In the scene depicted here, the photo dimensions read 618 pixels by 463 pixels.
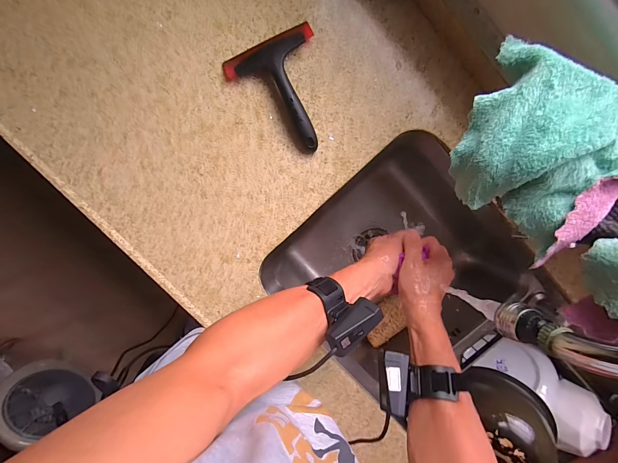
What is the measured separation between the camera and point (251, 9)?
0.444 meters

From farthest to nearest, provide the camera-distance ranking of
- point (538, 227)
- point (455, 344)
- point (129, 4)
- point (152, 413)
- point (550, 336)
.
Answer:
point (455, 344)
point (129, 4)
point (538, 227)
point (550, 336)
point (152, 413)

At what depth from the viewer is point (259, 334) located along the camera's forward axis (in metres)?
0.308

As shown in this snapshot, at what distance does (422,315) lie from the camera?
1.294 ft

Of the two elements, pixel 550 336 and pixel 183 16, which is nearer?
pixel 550 336

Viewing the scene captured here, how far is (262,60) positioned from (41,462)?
1.499 feet

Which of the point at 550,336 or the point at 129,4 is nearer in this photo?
the point at 550,336

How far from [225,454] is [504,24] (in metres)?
0.538

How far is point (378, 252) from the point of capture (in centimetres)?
44.7

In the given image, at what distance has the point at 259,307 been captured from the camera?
32.8cm

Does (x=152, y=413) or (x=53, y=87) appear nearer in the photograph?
(x=152, y=413)

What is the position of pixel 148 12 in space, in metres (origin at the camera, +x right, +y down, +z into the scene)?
(-0.233, -0.318, 0.445)

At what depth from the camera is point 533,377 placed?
0.563 m

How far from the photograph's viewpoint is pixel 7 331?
1347mm

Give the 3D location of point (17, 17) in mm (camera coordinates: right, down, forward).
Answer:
(-420, -308, 442)

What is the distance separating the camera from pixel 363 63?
1.502 feet

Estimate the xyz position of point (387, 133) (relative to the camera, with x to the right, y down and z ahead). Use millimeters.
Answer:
(122, -153, 476)

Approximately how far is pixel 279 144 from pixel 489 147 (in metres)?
0.296

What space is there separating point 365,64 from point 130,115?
363mm

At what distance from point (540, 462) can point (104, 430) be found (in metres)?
0.623

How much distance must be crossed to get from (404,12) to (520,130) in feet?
0.973

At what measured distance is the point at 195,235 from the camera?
0.500m

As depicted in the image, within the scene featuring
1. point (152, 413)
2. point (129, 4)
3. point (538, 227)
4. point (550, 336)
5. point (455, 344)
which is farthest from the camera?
point (455, 344)
